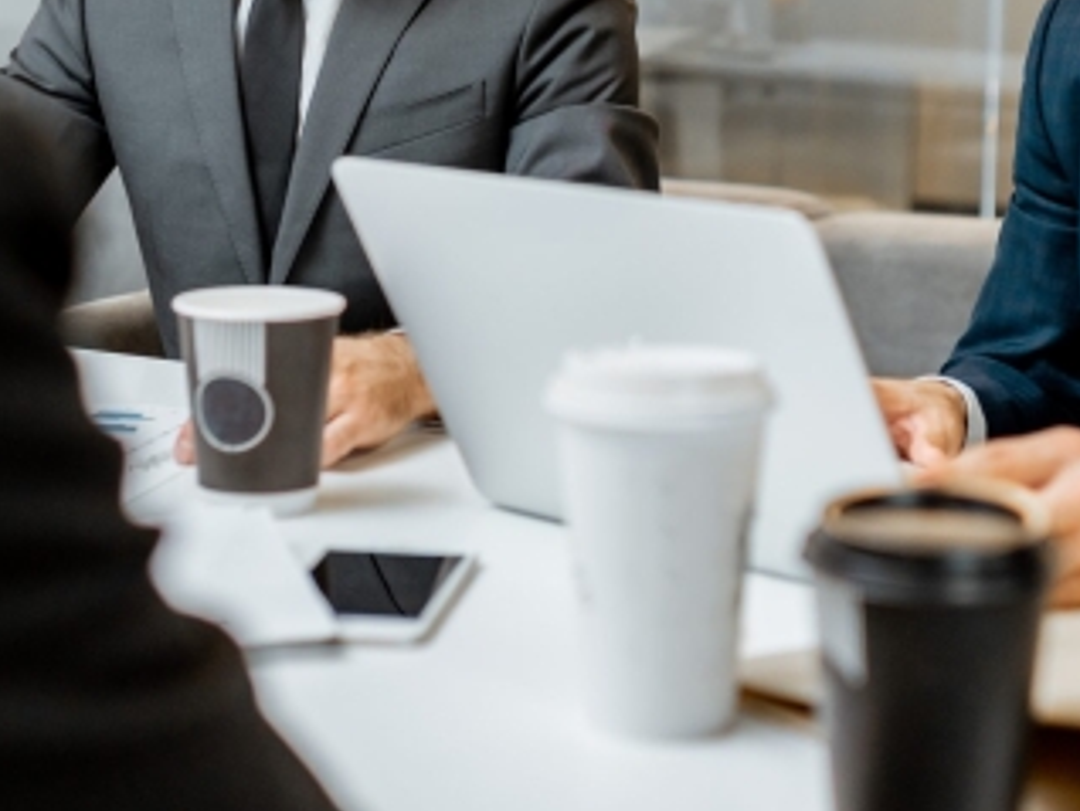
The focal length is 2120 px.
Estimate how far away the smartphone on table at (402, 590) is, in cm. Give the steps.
Endpoints: (311, 569), (471, 576)
Real size ~ 9.4 cm
Apparent size = sqrt((471 - 311)**2 + (576 - 569)**2) = 160 px
Depth = focal length * real size / apparent size = 2120 * 9.4 / 160 = 124.5 cm
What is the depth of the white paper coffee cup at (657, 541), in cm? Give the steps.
Endpoints: (657, 345), (657, 740)
Real size ~ 18.4 cm
Apparent size = 740 - 345 = 395 px
Depth = focal length * real size / apparent size = 2120 * 18.4 / 395 = 98.8 cm
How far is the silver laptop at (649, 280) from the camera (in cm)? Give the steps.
Endpoints: (333, 167), (897, 479)
Real size ~ 36.5 cm
Apparent size = sqrt((897 - 333)**2 + (479 - 167)**2) = 645 px
Depth = focal length * real size / apparent size = 2120 * 36.5 / 645 = 120.0 cm
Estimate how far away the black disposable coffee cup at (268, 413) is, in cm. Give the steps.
Endpoints: (280, 286), (280, 514)
Real size ~ 15.3 cm
Apparent size = 514 - 286 = 228 px
Depth = focal length * real size / apparent size = 2120 * 15.3 / 228 = 142.3 cm
